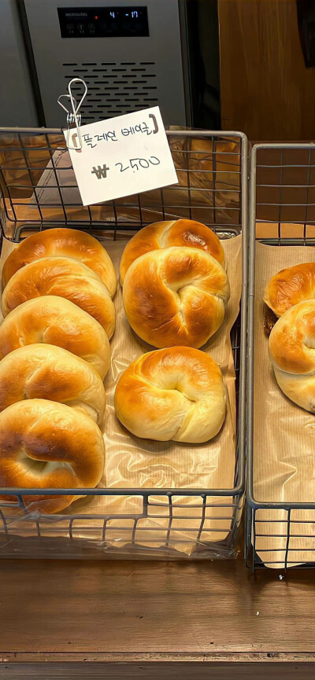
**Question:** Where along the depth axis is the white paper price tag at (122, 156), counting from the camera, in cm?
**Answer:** 101.5 cm

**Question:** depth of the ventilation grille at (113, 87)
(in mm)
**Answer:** 1375 mm

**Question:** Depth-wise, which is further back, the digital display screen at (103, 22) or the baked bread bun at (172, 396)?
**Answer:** The digital display screen

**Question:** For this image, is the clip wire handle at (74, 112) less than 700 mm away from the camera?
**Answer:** No

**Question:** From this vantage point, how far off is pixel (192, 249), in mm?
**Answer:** 1028 mm

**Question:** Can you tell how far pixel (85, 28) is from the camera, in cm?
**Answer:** 131.7 cm

